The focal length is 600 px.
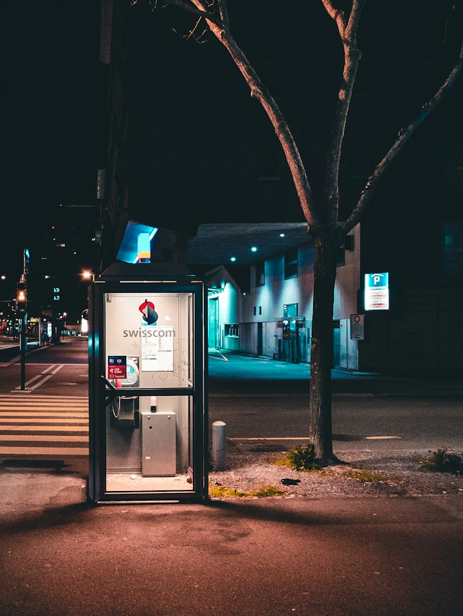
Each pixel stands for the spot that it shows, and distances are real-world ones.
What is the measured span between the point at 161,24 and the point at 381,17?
36.4ft

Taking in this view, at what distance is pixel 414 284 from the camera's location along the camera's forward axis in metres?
30.8

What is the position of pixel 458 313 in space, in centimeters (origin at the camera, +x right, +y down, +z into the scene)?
(1163, 26, 3079)

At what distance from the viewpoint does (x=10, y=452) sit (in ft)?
32.8

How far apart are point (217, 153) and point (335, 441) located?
2038cm

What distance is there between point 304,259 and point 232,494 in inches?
1174

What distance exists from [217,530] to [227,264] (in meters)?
43.4

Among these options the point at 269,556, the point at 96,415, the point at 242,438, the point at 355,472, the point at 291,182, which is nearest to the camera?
the point at 269,556

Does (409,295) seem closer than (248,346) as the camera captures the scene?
Yes

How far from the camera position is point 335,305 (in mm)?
34509

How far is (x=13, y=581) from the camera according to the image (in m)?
4.90

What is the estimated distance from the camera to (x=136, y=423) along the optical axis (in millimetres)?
8019

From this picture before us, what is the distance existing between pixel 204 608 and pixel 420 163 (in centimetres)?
3034

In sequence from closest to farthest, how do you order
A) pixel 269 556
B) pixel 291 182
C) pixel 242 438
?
pixel 269 556
pixel 242 438
pixel 291 182

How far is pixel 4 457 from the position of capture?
9582 mm

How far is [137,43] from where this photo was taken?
28.9 meters

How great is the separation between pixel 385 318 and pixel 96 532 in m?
25.9

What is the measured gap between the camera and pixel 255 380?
974 inches

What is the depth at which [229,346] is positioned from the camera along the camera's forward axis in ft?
193

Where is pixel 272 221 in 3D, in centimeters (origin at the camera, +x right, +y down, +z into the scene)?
(198, -418, 2918)

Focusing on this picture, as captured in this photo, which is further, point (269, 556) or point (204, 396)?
point (204, 396)

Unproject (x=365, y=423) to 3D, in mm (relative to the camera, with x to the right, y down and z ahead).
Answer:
(2985, 2572, 13425)
